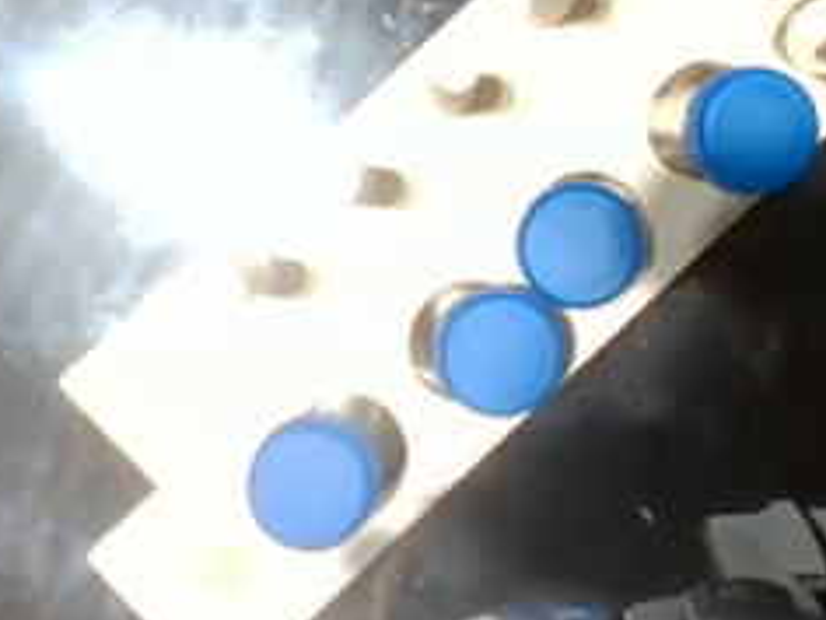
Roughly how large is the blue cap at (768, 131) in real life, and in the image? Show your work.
Actual span ≈ 2.1 cm
Edge pixels: (687, 131), (817, 131)
Apparent span = 817 - 687 = 130 px
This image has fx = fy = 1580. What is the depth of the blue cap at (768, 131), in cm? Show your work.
Distance = focal length · actual span / apparent span = 1580 · 2.1 / 130 = 25.5 cm
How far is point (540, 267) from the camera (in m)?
0.252
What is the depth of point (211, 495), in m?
0.275
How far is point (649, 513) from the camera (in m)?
0.366
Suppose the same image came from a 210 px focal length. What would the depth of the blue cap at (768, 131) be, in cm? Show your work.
Distance = focal length · actual span / apparent span = 210 · 2.1 / 130 = 3.4 cm
